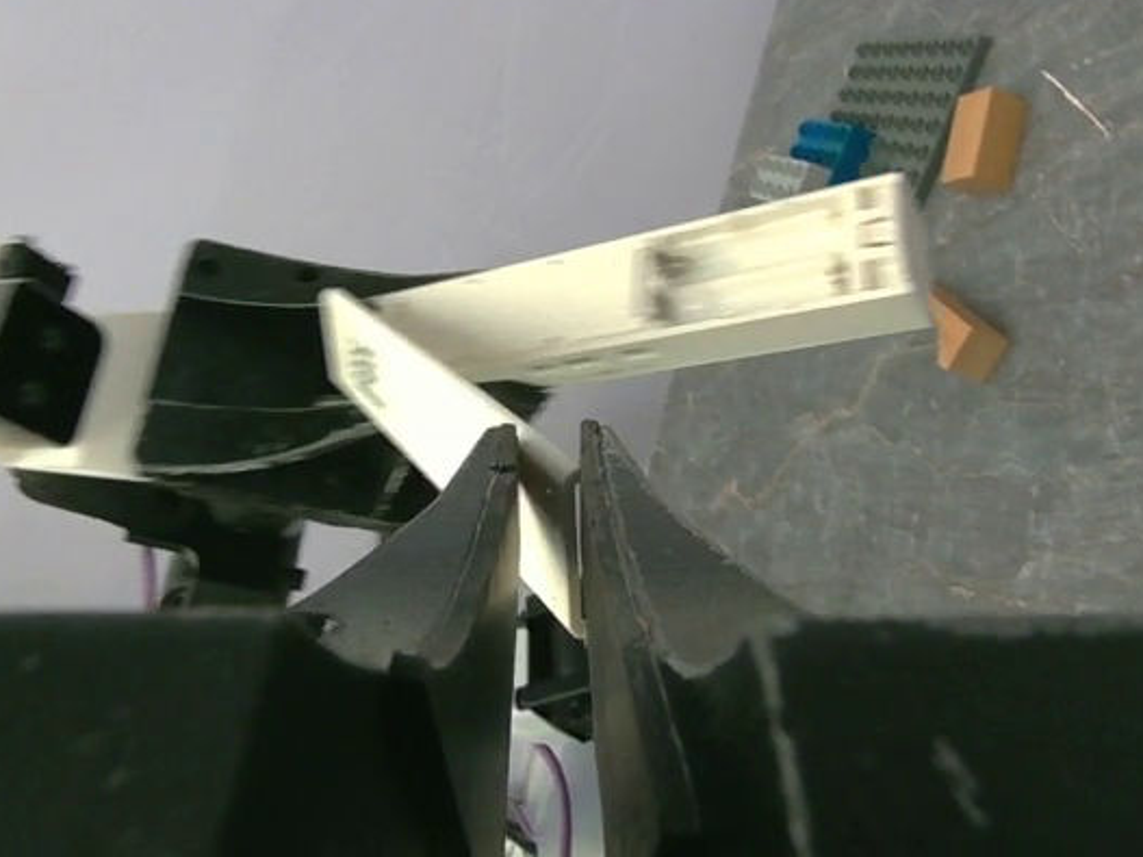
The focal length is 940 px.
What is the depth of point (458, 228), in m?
0.798
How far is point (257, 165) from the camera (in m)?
0.750
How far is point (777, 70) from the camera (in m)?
0.785
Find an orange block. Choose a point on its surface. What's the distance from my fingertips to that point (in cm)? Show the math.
Where the fingertips would meet: pixel (550, 447), depth ~ 14.9 cm
Orange block: pixel (987, 113), depth ~ 48.8 cm
Ahead = object depth - fingertip depth = 48.8 - 14.9 = 33.9 cm
Right of the fingertips ~ 22.6 cm
Down from the fingertips ~ -13.4 cm
Straight-line distance = sqrt(ahead**2 + right**2 + down**2) = sqrt(33.9**2 + 22.6**2 + (-13.4)**2) = 42.9 cm
